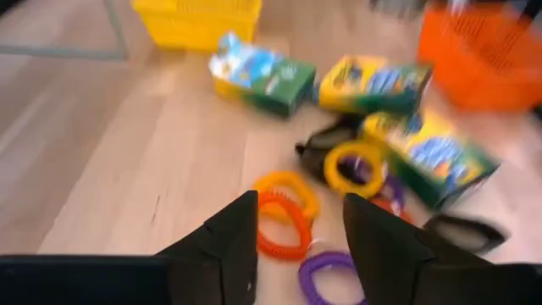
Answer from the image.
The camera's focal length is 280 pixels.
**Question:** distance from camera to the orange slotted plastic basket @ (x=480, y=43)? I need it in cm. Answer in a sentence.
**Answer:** Looking through the camera, the orange slotted plastic basket @ (x=480, y=43) is about 51.2 cm away.

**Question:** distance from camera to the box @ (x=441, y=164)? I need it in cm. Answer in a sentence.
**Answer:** Looking through the camera, the box @ (x=441, y=164) is about 29.2 cm away.

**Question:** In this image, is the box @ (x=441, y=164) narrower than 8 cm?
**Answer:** No.

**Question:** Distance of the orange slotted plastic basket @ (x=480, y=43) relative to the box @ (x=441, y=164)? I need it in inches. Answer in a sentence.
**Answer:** The segment joining the box @ (x=441, y=164) and the orange slotted plastic basket @ (x=480, y=43) has a length of 14.8 in.

